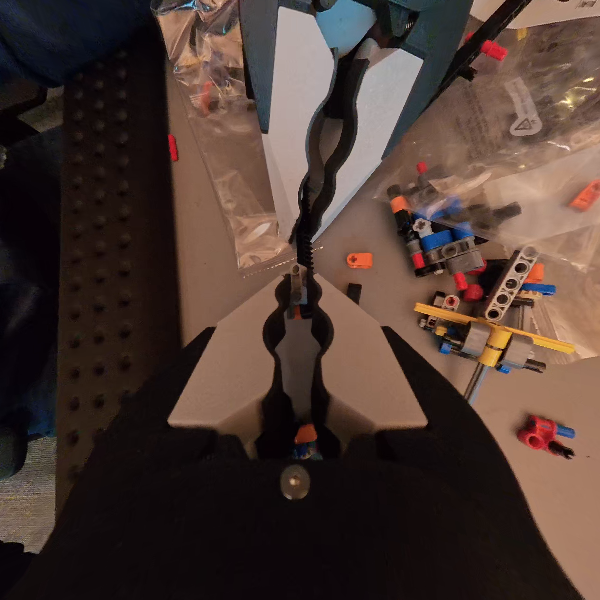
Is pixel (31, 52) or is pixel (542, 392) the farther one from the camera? pixel (31, 52)
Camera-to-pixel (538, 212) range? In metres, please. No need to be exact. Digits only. 0.15
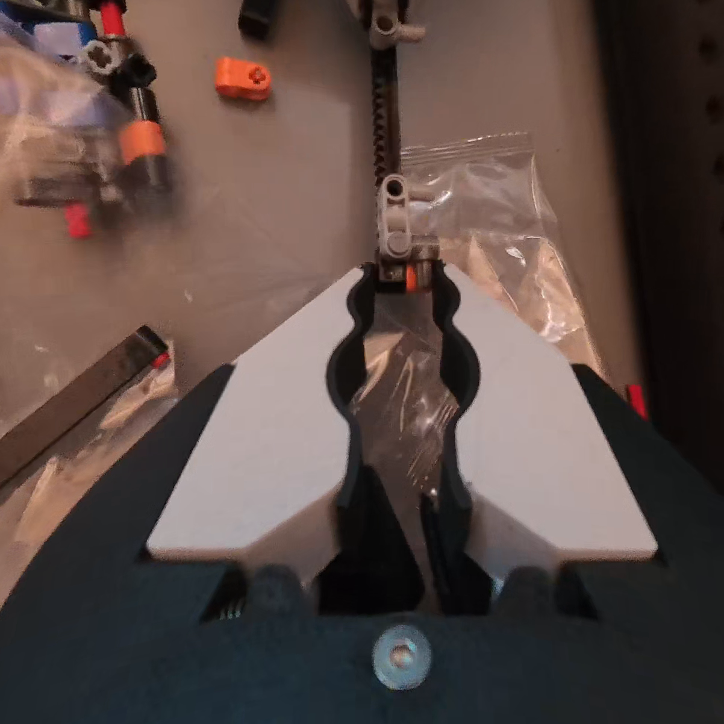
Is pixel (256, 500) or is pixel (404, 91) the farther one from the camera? pixel (404, 91)
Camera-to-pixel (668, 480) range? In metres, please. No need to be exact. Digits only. 0.07
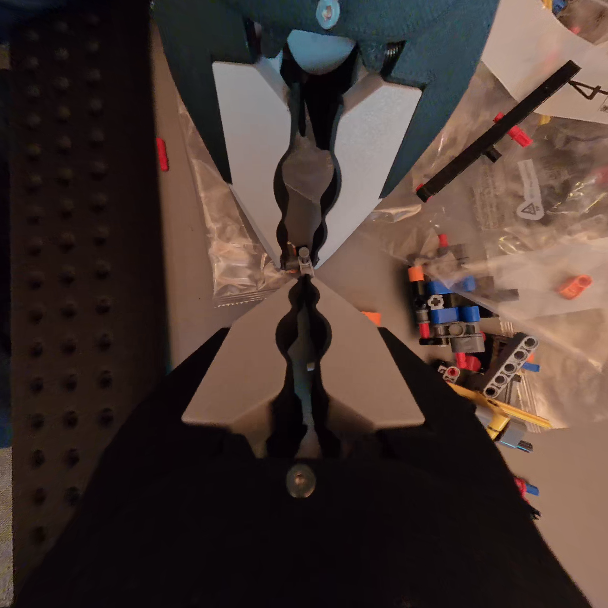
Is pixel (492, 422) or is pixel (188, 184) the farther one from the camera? pixel (188, 184)
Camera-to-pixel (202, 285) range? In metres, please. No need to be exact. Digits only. 0.18
